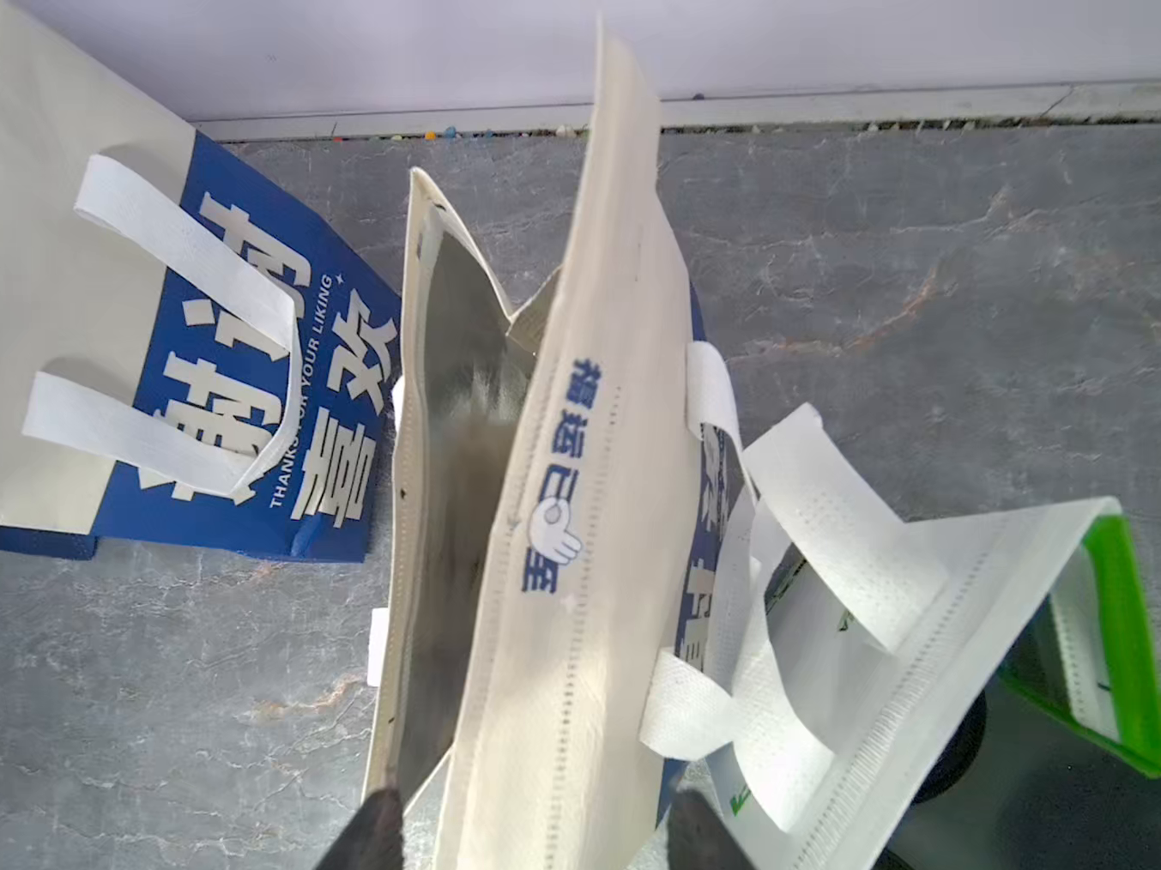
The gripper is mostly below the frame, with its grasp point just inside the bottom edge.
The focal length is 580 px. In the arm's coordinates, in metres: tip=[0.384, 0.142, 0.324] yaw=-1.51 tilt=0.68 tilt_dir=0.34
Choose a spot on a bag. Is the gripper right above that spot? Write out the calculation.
Bag: at (93, 341)
Spot straight below the gripper: (631, 670)
Error right in the picture ≈ -0.223 m
Error up in the picture ≈ 0.145 m
Picture right, in the arm's axes = (cos(yaw), sin(yaw)) = (cos(-1.51), sin(-1.51)) = (0.061, -0.998)
Picture up, in the arm's axes = (-sin(yaw), cos(yaw)) = (0.998, 0.061)
Move = error right · picture right + error up · picture up = -0.223 · (0.061, -0.998) + 0.145 · (0.998, 0.061) = (0.131, 0.231) m
Goal = tip + move = (0.384, 0.142) + (0.131, 0.231) = (0.515, 0.373) m
Length of the move = √(0.131² + 0.231²) = 0.266 m
Lined up (within 0.02 m)? 0.266 ≥ 0.02, so no
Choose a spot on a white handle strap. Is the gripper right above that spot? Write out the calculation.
White handle strap: at (75, 416)
Spot straight below the gripper: (631, 670)
Error right in the picture ≈ -0.223 m
Error up in the picture ≈ 0.111 m
Picture right, in the arm's axes = (cos(yaw), sin(yaw)) = (cos(-1.51), sin(-1.51)) = (0.061, -0.998)
Picture up, in the arm's axes = (-sin(yaw), cos(yaw)) = (0.998, 0.061)
Move = error right · picture right + error up · picture up = -0.223 · (0.061, -0.998) + 0.111 · (0.998, 0.061) = (0.097, 0.229) m
Goal = tip + move = (0.384, 0.142) + (0.097, 0.229) = (0.481, 0.371) m
Length of the move = √(0.097² + 0.229²) = 0.249 m
Lined up (within 0.02 m)? 0.249 ≥ 0.02, so no
